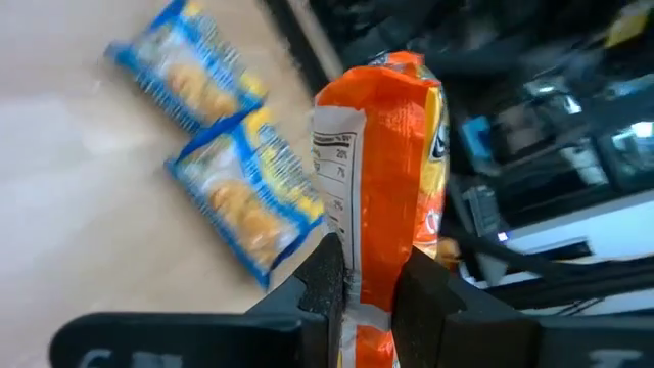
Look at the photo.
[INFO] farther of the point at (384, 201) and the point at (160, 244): The point at (160, 244).
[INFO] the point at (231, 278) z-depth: 28.7 cm.
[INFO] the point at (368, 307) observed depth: 8.9 cm.
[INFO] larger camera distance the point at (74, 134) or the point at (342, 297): The point at (74, 134).
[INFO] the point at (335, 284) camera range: 7.1 cm.
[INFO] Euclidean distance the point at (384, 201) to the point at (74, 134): 25.1 cm.
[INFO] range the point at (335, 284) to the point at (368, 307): 2.3 cm.
